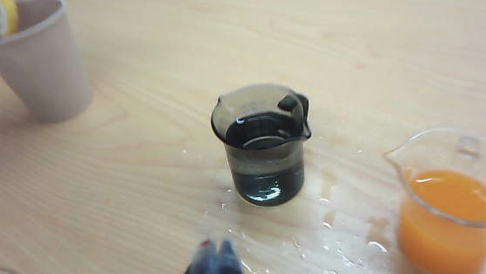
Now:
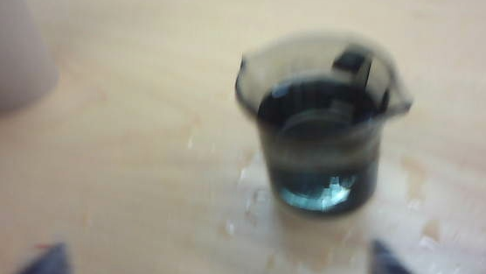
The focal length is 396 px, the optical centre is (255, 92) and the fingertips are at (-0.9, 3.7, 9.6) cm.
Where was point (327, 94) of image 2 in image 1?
[273, 125]
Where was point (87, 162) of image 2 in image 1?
[112, 161]
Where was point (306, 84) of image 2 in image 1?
[260, 118]
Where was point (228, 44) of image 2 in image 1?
[220, 77]
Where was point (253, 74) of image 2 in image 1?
[225, 109]
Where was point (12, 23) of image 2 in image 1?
[66, 58]
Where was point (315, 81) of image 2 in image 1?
[267, 116]
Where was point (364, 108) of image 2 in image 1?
[293, 135]
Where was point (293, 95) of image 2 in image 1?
[252, 125]
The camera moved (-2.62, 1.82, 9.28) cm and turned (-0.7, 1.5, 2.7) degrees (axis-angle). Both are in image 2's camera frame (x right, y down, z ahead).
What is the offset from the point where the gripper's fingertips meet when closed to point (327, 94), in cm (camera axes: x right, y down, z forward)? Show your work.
In image 1: (273, 125)
Lens distortion: small
With the camera's turn undone = (273, 125) rotated by (0.7, -1.5, -2.7) degrees = (264, 119)
Shift in x = 264 − 327 = -63 px
Pixels from centre = 264 − 255 = 9 px
Depth = (focal length × move right − pixels from centre × move ahead) / shift = (396 × (-2.62) − 9 × 9.28) / (-63) = (-1037.52 − 83.52) / (-63) = -1121.04 / (-63) = 17.8 cm
Right of the camera = (x − centre x) × depth / focal length = (327 − 255) × 17.8 / 396 = 3.2 cm
Down from the camera = (y − centre y) × depth / focal length = (94 − 92) × 17.8 / 396 = 0.1 cm
Offset = (right, down, depth) − fingertips = (3.2, 0.1, 17.8) − (-0.9, 3.7, 9.6) = (4.1, -3.6, 8.2) cm
If I closed now, would that point be between the fingertips? no
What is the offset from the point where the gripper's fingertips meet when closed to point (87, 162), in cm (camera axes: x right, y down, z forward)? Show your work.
In image 1: (112, 161)
Lens distortion: small
With the camera's turn undone = (112, 161) rotated by (0.7, -1.5, -2.7) degrees = (104, 164)
Shift in x = 104 − 87 = 17 px
Pixels from centre = 104 − 255 = -151 px
Depth = (focal length × move right − pixels from centre × move ahead) / shift = (396 × (-2.62) − (-151) × 9.28) / 17 = (-1037.52 − (-1401.28)) / 17 = 363.76 / 17 = 21.4 cm
Right of the camera = (x − centre x) × depth / focal length = (87 − 255) × 21.4 / 396 = -9.1 cm
Down from the camera = (y − centre y) × depth / focal length = (162 − 92) × 21.4 / 396 = 3.8 cm
Offset = (right, down, depth) − fingertips = (-9.1, 3.8, 21.4) − (-0.9, 3.7, 9.6) = (-8.2, 0.1, 11.8) cm
If I closed now, would that point be between the fingertips? no
